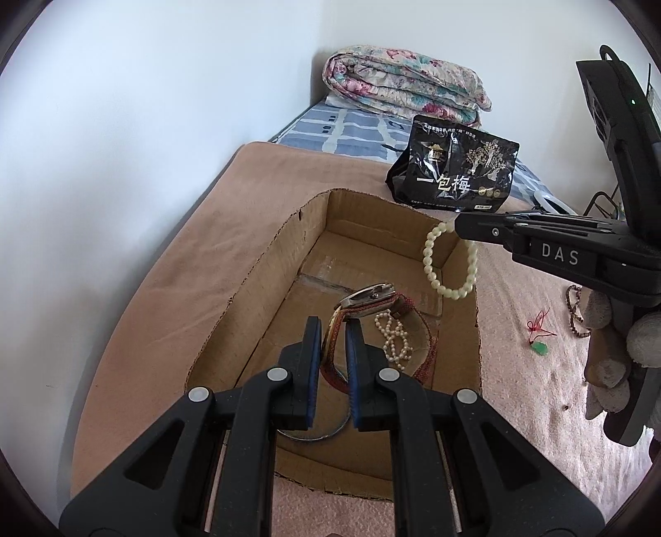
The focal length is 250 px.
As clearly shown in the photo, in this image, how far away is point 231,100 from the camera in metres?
0.36

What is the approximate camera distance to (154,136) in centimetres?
21.7

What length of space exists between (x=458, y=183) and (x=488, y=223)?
28.2 centimetres

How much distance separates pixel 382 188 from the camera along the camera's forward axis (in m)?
0.42

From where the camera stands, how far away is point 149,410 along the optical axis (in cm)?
14.3

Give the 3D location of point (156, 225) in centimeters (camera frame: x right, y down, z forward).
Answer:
(-22.1, -4.4, 26.5)

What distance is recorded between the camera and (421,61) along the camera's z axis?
74.1 centimetres

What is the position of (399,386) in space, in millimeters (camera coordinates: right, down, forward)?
(21, 39, 71)

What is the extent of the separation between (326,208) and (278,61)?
501mm

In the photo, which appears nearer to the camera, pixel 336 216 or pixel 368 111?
pixel 336 216

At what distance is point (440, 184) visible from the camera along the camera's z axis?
14.48 inches

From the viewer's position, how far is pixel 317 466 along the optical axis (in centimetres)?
13.3

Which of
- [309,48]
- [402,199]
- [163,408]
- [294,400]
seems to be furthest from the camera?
[309,48]

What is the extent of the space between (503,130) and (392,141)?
1.23m

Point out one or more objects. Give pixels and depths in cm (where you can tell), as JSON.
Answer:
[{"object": "thin dark bangle", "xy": [314, 434]}, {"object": "open cardboard box", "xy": [265, 269], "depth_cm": 19.9}, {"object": "white pearl string", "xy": [395, 337]}, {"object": "wristwatch", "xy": [368, 295], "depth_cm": 12.1}, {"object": "black snack bag", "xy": [455, 174], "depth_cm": 36.2}]

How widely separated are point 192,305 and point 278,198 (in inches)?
8.09

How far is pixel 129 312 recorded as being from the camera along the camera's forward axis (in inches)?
7.77
